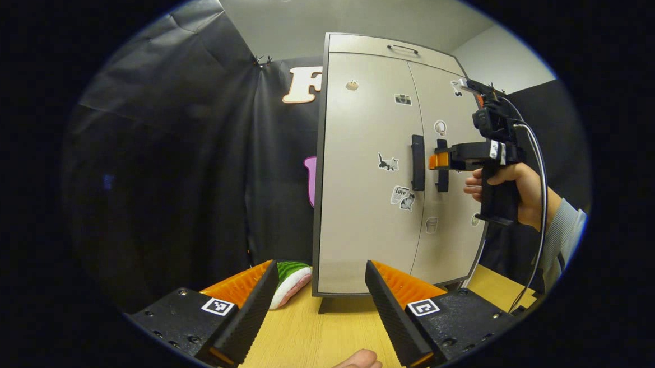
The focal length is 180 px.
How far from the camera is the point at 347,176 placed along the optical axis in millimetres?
403

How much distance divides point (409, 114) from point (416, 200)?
248 mm

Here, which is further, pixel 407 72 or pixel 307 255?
pixel 307 255

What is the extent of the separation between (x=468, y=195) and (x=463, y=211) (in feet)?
0.159

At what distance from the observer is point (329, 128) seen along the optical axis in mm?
402

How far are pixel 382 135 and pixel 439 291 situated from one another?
390 mm

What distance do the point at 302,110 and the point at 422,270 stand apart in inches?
35.66

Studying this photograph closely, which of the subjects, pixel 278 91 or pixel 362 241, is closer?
pixel 362 241

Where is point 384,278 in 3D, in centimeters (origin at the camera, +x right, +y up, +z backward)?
(4.2, -7.8, -10.9)

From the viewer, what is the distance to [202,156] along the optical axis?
53.4 centimetres

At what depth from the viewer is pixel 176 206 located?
416mm

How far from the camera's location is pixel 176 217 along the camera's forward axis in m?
0.416

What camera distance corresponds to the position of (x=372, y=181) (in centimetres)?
40.2

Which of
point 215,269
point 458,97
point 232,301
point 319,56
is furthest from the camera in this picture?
point 319,56

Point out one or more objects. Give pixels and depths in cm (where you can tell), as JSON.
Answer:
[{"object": "cable", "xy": [544, 198]}, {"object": "pale shoe cabinet", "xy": [357, 216], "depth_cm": 40.4}, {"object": "wooden table", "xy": [323, 334]}]

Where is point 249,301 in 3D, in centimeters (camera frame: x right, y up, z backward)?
(-4.5, -7.7, -7.5)

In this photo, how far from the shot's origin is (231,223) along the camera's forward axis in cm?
72.5

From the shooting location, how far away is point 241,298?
77 millimetres
